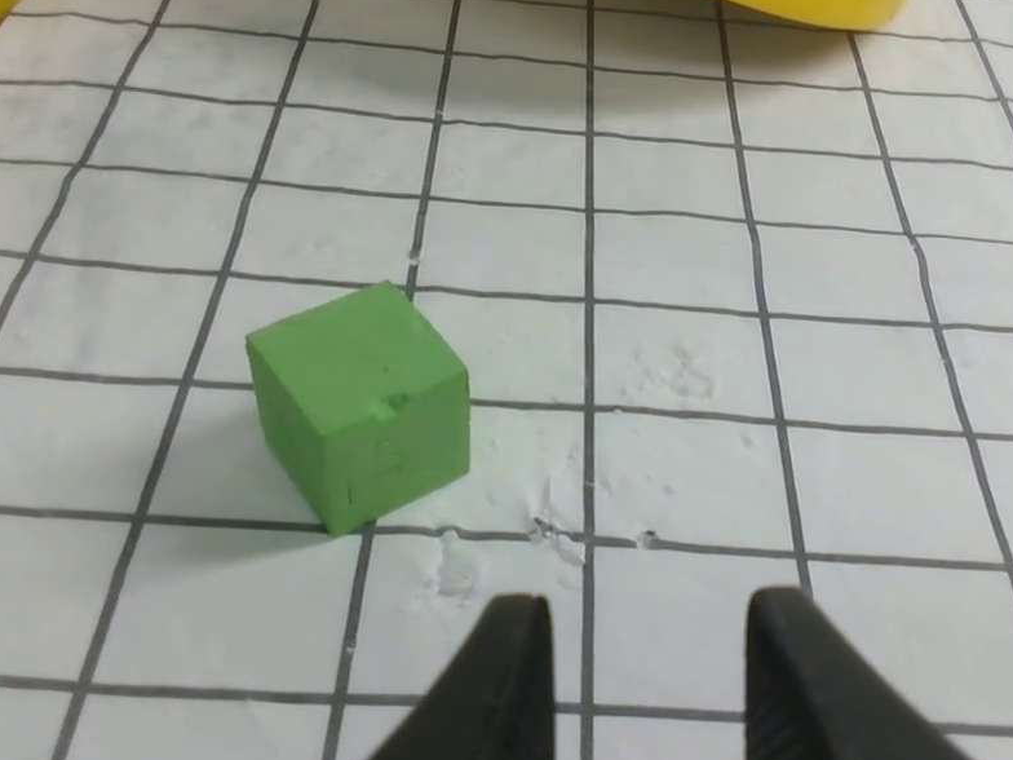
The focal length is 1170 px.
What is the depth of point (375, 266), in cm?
31.5
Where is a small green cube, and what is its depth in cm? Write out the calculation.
Position in the image: (358, 405)
Edges: (316, 306), (414, 500)
Size in the image = √((414 − 316)² + (500 − 306)²) = 217 px
Actual size ≈ 4.7 cm
Depth = focal length × actual size ÷ size in the image = 1170 × 4.7 ÷ 217 = 25.3 cm
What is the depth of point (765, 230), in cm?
34.4
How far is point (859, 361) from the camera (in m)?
0.308
